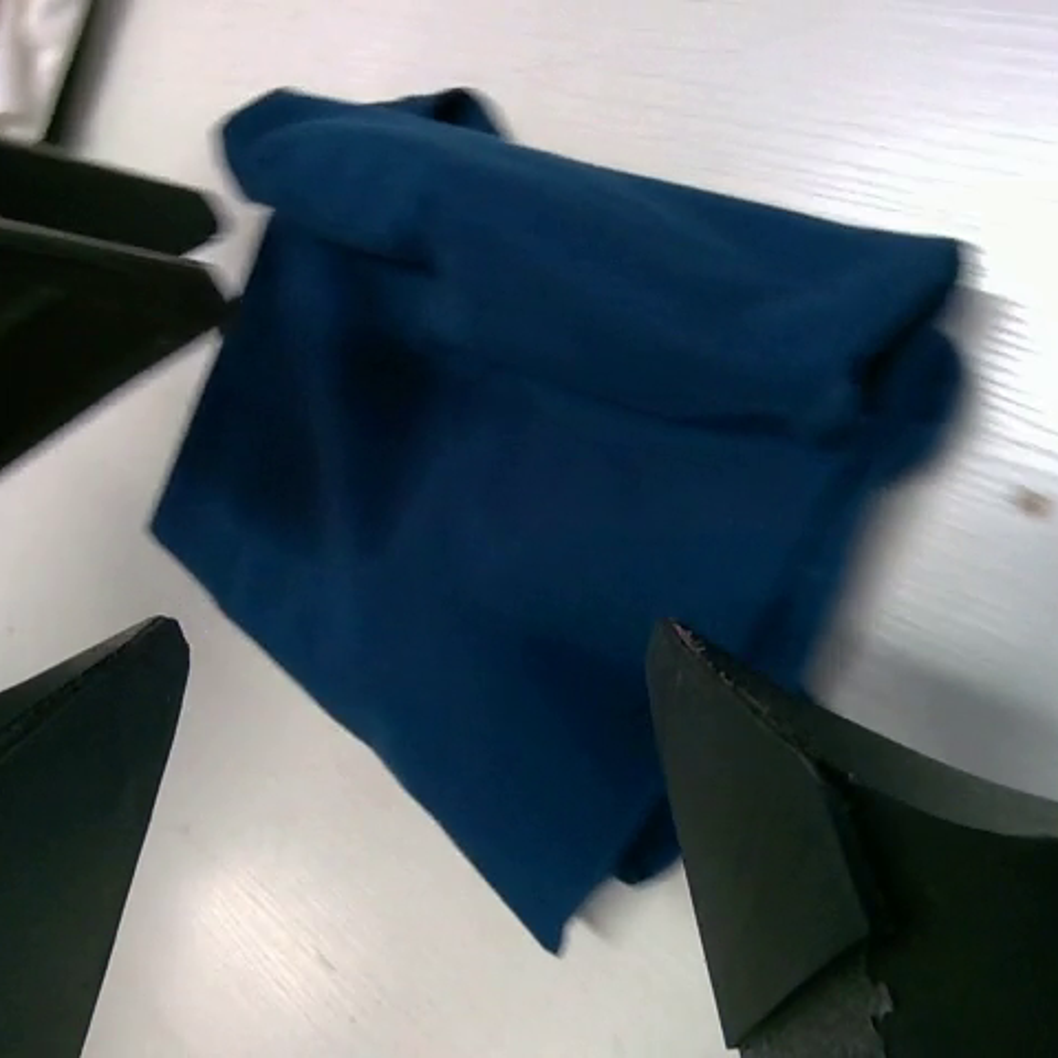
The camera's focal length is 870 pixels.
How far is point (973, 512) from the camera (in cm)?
20.4
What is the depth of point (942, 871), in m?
0.06
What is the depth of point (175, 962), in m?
0.43
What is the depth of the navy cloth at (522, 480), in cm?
25.1
